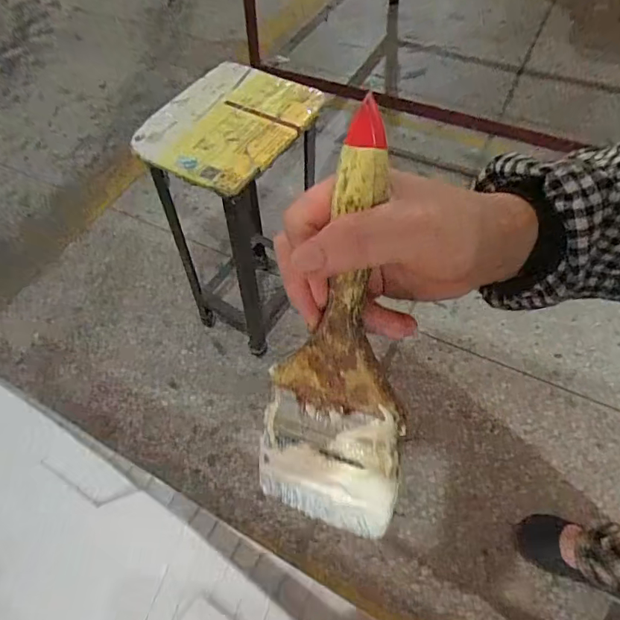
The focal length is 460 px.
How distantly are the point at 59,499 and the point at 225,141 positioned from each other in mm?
606

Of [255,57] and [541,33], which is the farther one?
[541,33]

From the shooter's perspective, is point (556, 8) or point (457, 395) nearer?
point (457, 395)

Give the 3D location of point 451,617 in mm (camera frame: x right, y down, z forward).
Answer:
(254, 553, 830)

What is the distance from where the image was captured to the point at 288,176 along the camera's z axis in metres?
1.397

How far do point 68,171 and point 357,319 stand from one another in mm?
1566

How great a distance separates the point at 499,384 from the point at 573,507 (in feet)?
0.912

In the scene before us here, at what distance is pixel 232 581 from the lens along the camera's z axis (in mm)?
209

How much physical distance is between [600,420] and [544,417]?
0.399ft

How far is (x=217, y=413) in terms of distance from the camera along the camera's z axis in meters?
1.043

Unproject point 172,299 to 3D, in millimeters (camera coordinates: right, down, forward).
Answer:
(-363, -27, 1218)

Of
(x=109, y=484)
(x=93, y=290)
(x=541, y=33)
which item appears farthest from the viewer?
(x=541, y=33)

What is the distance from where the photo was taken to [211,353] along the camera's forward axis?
3.708 feet

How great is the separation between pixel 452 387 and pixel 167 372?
670 millimetres

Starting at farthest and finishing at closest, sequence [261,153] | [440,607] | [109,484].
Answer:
[440,607] > [261,153] > [109,484]

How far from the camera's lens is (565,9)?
1.828 m

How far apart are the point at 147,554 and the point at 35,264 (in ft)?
4.259

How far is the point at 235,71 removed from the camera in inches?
32.81

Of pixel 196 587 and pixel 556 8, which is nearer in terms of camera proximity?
pixel 196 587

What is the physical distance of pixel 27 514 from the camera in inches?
10.15

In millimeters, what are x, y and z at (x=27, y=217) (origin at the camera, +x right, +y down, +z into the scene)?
(-822, -270, 1340)

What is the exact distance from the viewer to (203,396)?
3.460ft

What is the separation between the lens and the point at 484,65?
70.07 inches
